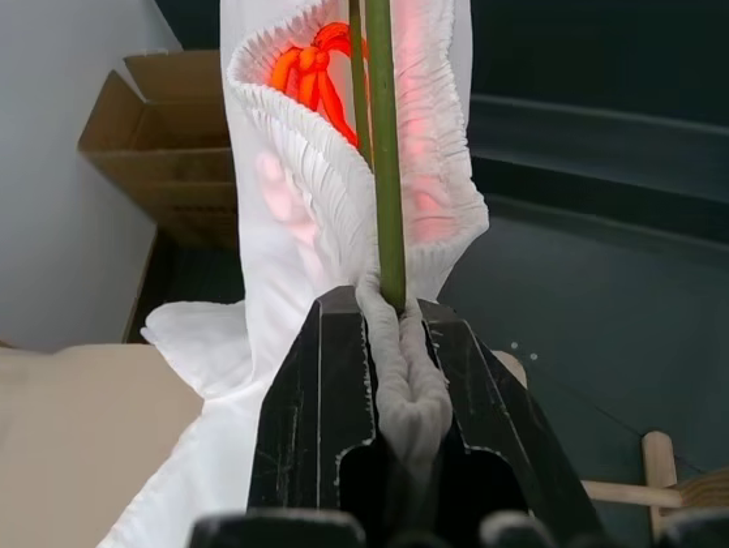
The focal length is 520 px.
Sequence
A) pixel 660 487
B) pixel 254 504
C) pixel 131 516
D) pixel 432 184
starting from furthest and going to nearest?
pixel 660 487
pixel 131 516
pixel 432 184
pixel 254 504

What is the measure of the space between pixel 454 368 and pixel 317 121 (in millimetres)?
63

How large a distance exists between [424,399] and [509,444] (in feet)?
0.04

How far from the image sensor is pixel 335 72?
0.457ft

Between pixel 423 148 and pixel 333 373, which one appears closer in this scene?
pixel 333 373

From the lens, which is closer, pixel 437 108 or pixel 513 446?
pixel 513 446

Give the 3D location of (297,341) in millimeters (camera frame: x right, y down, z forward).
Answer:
(-9, 9, 72)

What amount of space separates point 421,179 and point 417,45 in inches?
1.22

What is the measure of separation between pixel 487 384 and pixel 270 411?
0.090 feet

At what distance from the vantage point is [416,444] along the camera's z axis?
2.40 inches

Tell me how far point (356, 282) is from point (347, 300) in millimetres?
11

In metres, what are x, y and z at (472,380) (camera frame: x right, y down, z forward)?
(0.014, 0.014, 0.067)

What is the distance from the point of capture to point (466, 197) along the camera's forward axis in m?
0.11

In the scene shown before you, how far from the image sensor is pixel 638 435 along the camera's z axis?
0.90 m

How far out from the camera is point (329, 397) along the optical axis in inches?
2.42

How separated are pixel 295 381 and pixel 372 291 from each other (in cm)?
2.2

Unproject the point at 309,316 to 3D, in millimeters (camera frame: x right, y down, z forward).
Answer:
(-8, 6, 76)

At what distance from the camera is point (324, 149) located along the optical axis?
0.11 metres

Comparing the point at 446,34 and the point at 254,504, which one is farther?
the point at 446,34

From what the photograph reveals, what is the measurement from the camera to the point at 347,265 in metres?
0.10

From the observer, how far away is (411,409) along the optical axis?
0.06 metres

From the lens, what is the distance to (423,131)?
111mm

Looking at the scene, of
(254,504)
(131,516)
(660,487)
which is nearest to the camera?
(254,504)
